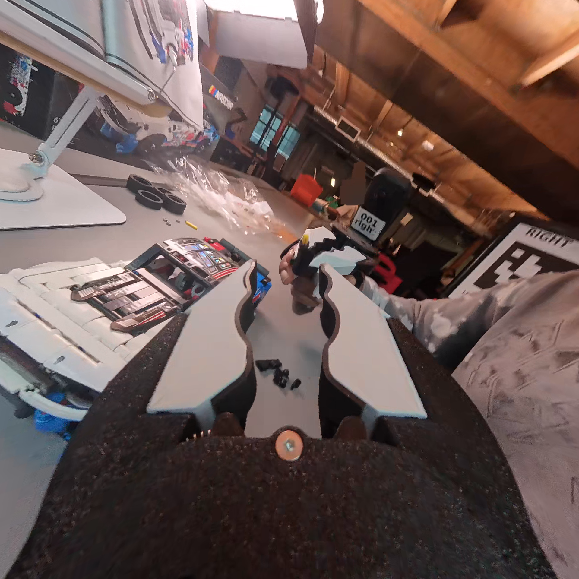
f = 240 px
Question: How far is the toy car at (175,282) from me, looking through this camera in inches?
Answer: 8.7

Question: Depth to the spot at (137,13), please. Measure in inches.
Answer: 9.9

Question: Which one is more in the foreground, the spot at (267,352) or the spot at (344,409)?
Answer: spot at (344,409)

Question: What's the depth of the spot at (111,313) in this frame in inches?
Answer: 6.3

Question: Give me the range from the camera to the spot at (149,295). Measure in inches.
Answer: 7.5

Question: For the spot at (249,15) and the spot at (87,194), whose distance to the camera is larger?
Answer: spot at (249,15)

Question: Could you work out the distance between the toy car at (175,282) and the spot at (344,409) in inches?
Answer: 7.8

